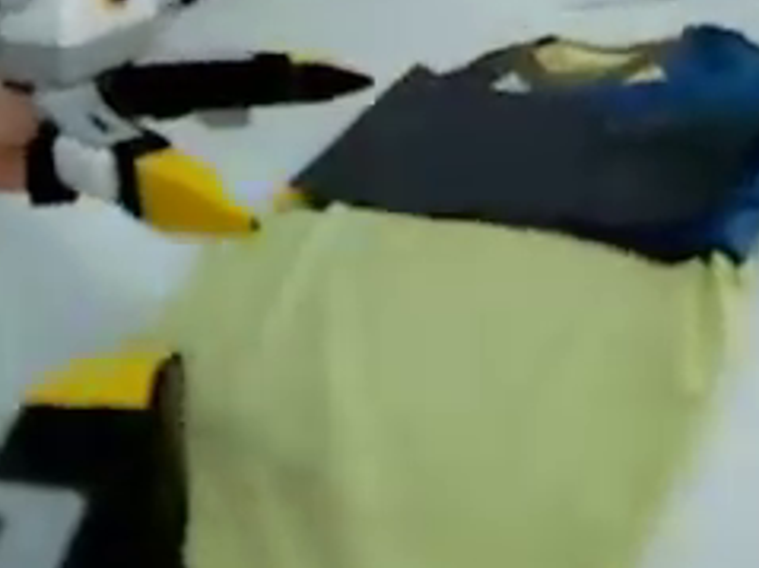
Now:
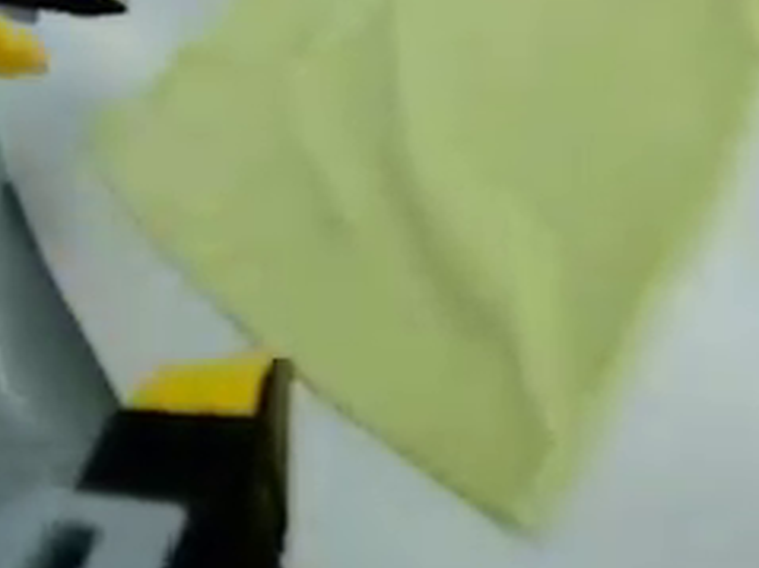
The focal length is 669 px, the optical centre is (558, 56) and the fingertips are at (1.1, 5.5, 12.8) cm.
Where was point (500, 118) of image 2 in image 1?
[420, 476]
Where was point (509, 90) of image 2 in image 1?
[430, 442]
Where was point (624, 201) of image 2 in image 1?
out of view
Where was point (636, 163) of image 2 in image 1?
[550, 543]
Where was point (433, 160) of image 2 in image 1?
[359, 520]
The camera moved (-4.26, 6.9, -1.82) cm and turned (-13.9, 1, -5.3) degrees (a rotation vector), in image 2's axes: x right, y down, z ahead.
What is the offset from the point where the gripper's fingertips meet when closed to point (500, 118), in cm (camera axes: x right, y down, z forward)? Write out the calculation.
Match in image 1: (420, 476)
Lens distortion: too large to triangulate
Estimated depth ≈ 24.8 cm
Right of the camera = (x - centre x) · depth / focal length = (500 - 558) · 24.8 / 669 = -2.2 cm
Down from the camera = (y - centre y) · depth / focal length = (118 - 56) · 24.8 / 669 = 2.3 cm
Offset = (right, down, depth) - fingertips = (-2.2, 2.3, 24.8) - (1.1, 5.5, 12.8) = (-3.3, -3.2, 12.0) cm
Between the fingers? no
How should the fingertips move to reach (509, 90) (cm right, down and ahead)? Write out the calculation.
Match in image 1: (430, 442)
Lens distortion: too large to triangulate
Estimated depth ≈ 25.8 cm
Right of the camera = (x - centre x) · depth / focal length = (509 - 558) · 25.8 / 669 = -1.9 cm
Down from the camera = (y - centre y) · depth / focal length = (90 - 56) · 25.8 / 669 = 1.3 cm
Offset = (right, down, depth) - fingertips = (-1.9, 1.3, 25.8) - (1.1, 5.5, 12.8) = (-3.0, -4.2, 13.0) cm
Between the fingers? no
